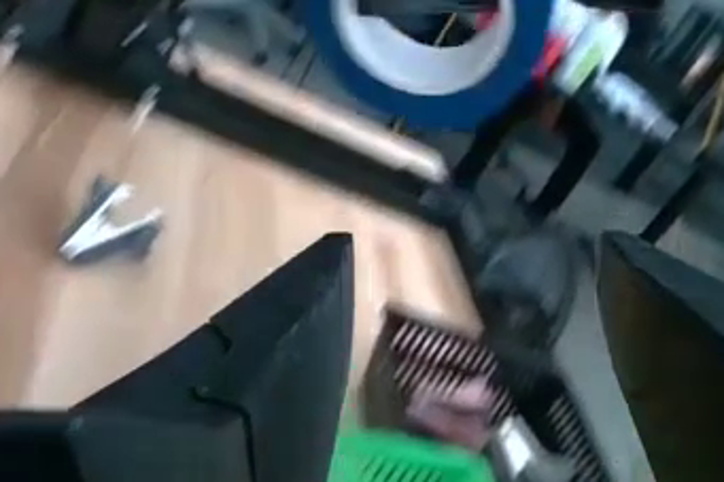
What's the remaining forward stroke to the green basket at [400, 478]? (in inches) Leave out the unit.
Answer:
6.4
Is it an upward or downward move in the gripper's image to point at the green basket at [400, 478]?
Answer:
down
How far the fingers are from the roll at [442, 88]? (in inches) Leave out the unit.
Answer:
2.5
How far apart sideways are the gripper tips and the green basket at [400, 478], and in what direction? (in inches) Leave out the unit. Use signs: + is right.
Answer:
-0.9
